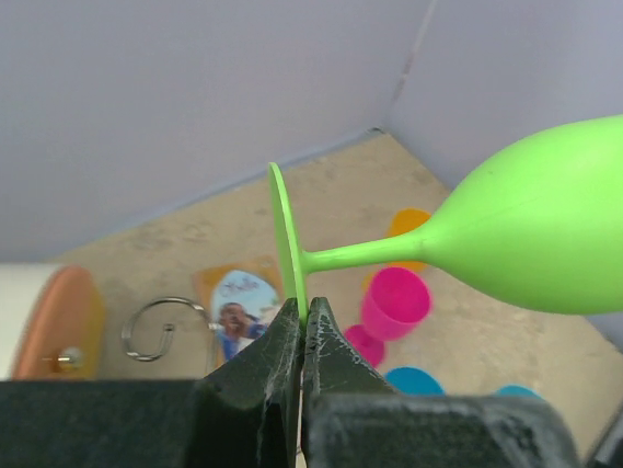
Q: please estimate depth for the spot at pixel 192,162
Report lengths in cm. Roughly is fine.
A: ~72 cm
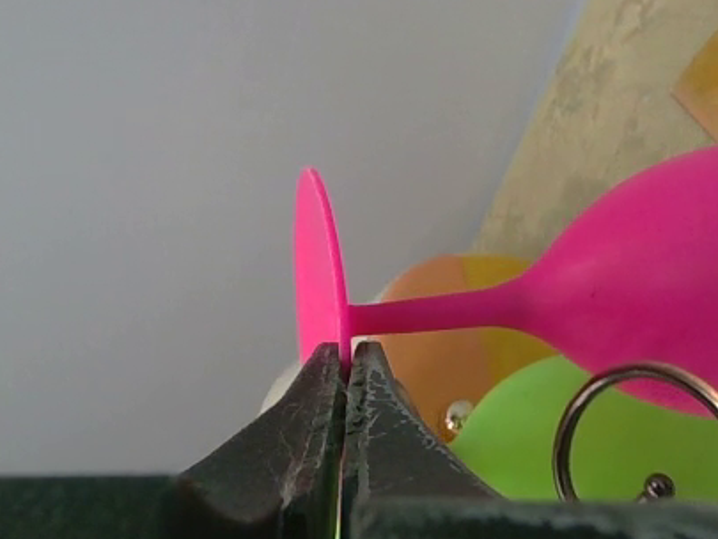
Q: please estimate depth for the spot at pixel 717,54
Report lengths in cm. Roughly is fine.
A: ~47 cm
